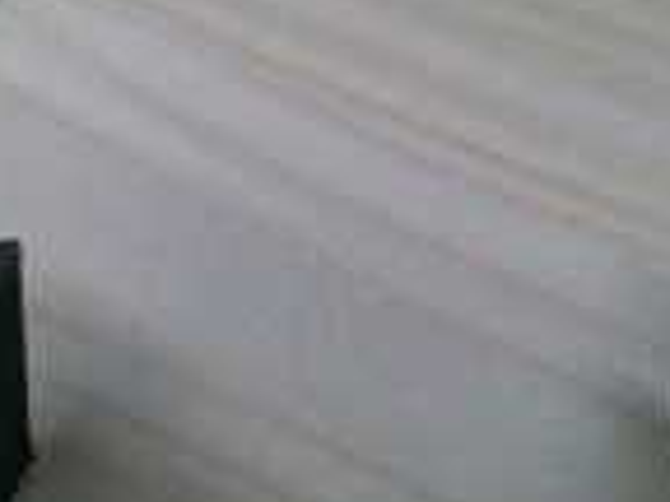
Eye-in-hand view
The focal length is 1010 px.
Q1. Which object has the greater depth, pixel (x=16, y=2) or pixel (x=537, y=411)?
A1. Between pixel (x=16, y=2) and pixel (x=537, y=411), the object deeper in the scene is pixel (x=16, y=2).

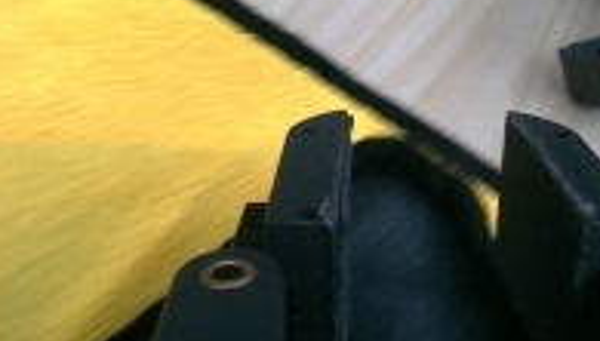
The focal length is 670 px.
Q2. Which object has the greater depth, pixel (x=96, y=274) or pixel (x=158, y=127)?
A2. Between pixel (x=96, y=274) and pixel (x=158, y=127), the object deeper in the scene is pixel (x=158, y=127).

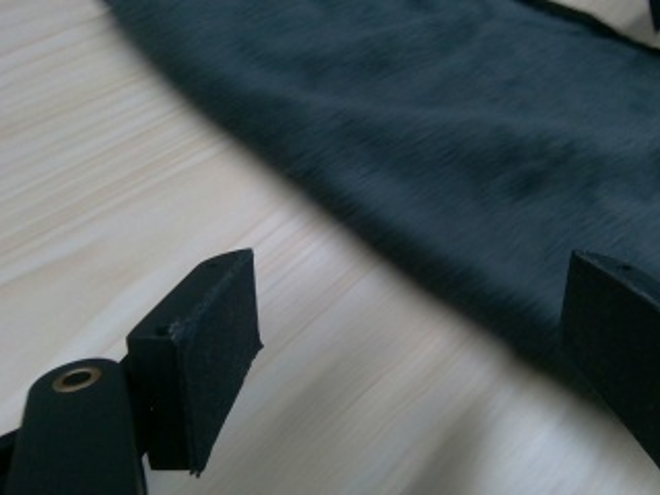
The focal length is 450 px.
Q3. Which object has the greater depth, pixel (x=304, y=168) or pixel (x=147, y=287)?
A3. Between pixel (x=304, y=168) and pixel (x=147, y=287), the object deeper in the scene is pixel (x=304, y=168).

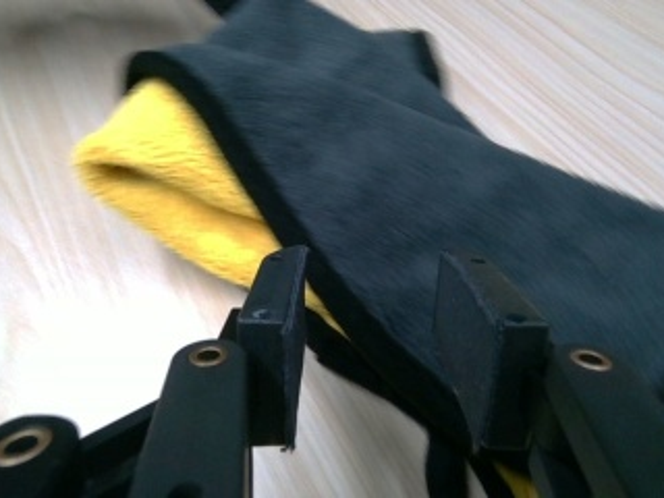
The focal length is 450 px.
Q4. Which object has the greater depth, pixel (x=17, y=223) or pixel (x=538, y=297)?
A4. Between pixel (x=17, y=223) and pixel (x=538, y=297), the object deeper in the scene is pixel (x=17, y=223).

